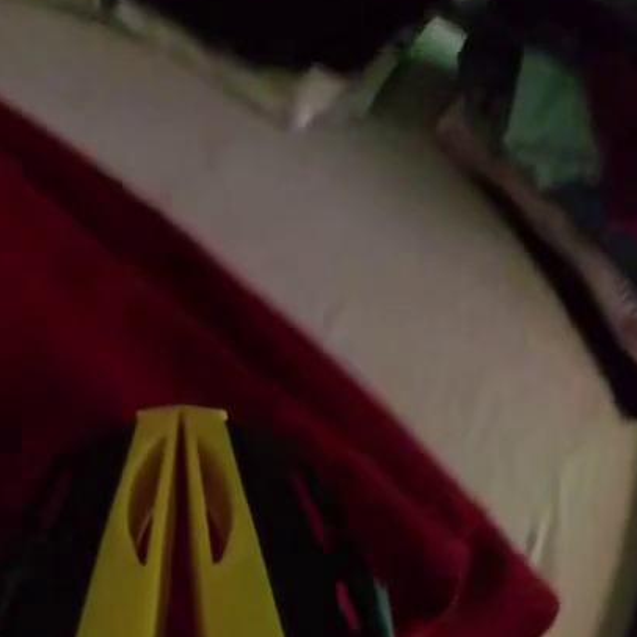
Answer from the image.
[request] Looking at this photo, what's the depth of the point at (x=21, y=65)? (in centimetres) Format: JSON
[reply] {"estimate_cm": 33.1}
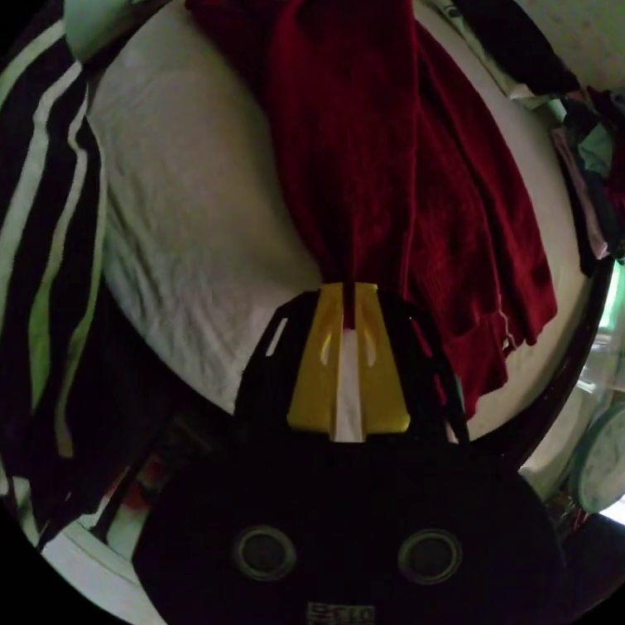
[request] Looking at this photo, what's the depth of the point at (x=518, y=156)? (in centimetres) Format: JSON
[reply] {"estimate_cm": 23.5}
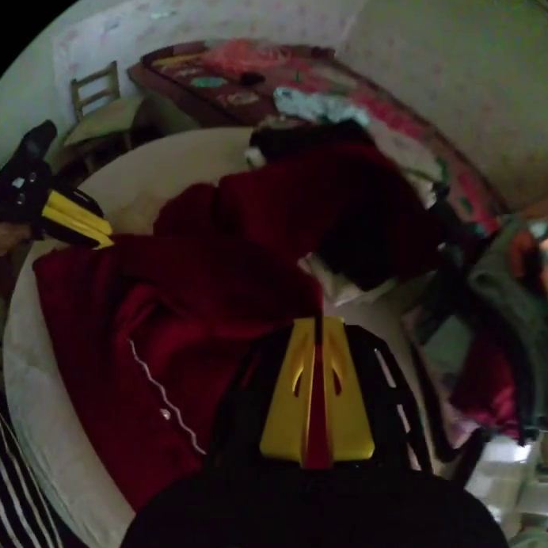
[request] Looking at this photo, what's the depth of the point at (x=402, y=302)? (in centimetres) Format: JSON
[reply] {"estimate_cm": 42.8}
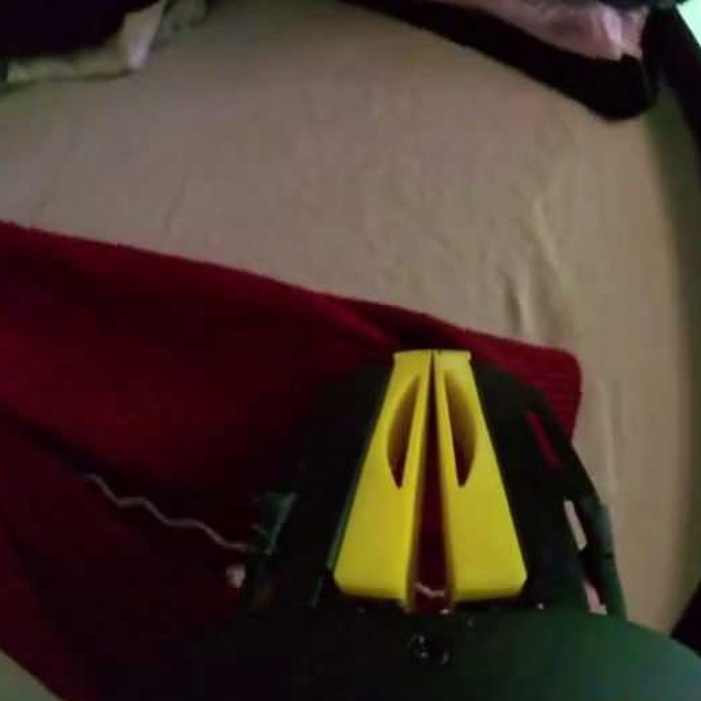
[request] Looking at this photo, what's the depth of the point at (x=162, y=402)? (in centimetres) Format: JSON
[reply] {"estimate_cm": 19.7}
